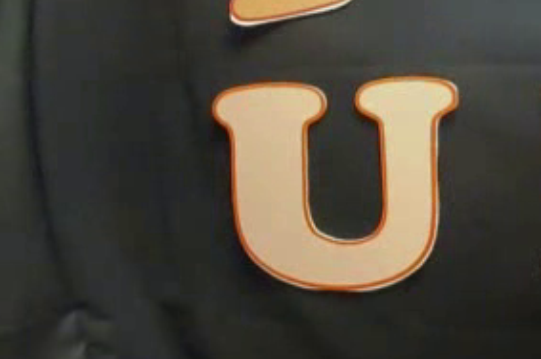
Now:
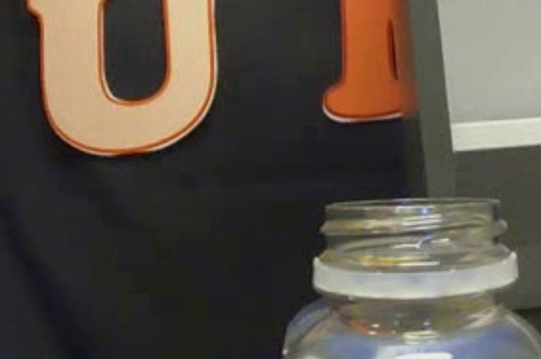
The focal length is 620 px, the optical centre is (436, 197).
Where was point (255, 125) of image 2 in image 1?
[473, 274]
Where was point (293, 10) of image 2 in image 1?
[521, 162]
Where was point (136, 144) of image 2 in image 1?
[345, 282]
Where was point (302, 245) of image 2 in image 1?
out of view
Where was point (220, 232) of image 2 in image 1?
out of view
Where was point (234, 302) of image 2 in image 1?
out of view
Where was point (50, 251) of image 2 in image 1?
out of view
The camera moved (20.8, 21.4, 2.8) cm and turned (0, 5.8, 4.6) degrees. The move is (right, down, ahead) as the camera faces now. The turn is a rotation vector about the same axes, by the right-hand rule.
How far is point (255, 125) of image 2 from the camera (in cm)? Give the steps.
Match in image 1: (473, 274)
Lens distortion: too large to triangulate
Depth by eye ≈ 75.0 cm
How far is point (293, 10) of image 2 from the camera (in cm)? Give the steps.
Match in image 1: (521, 162)
Lens distortion: too large to triangulate
Depth by eye ≈ 74.1 cm
